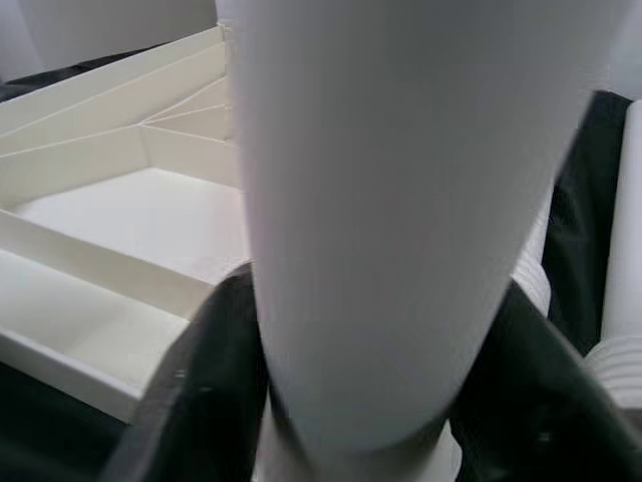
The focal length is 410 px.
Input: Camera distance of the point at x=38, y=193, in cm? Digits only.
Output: 27.6
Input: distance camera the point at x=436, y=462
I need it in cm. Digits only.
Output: 6.9
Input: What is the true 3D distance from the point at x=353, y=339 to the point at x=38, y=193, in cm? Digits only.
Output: 30.2
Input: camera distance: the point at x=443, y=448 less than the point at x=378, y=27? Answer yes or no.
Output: no
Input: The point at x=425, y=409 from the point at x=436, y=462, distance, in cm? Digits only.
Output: 1.7
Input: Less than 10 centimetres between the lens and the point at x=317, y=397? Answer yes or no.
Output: yes
